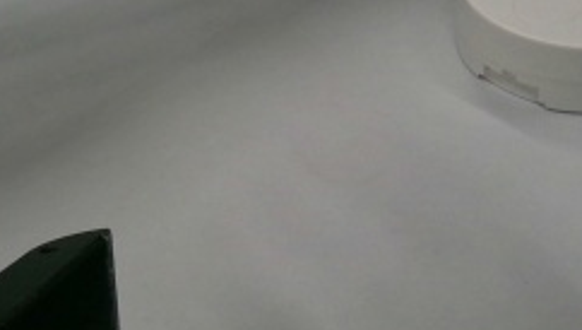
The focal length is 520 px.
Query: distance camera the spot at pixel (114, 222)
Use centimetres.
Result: 21.1 cm
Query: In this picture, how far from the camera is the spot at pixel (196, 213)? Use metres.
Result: 0.205 m
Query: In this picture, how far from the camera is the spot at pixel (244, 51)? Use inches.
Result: 10.4 in
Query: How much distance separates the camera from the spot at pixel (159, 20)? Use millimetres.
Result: 301 mm
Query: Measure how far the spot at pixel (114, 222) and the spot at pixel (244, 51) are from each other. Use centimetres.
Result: 10.7 cm
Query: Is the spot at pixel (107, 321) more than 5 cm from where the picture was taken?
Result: Yep
